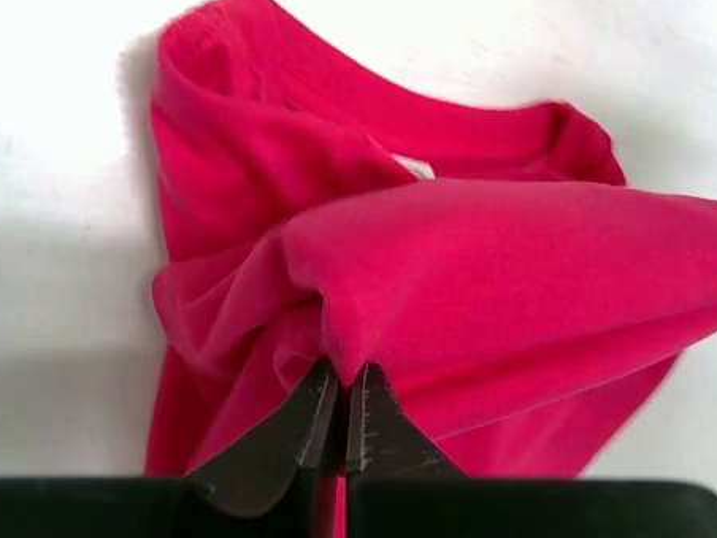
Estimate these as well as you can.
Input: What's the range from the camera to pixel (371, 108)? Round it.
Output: ~24 cm
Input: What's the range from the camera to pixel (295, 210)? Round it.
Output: ~22 cm
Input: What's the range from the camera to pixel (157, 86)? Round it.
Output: ~20 cm
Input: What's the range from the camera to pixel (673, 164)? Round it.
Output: ~36 cm
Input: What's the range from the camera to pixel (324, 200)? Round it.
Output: ~23 cm
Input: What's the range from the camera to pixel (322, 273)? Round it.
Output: ~15 cm
